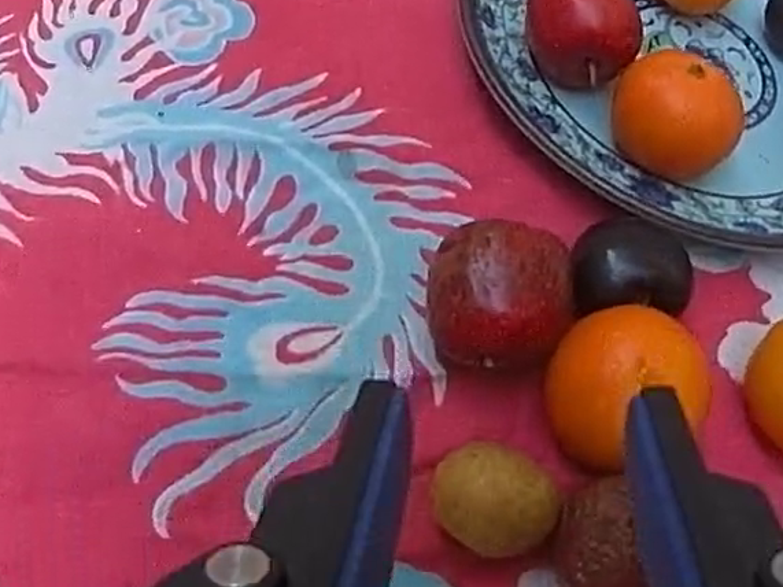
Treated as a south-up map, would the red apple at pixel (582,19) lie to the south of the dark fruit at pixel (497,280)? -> Yes.
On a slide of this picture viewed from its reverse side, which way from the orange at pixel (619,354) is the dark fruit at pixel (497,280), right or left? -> Right.
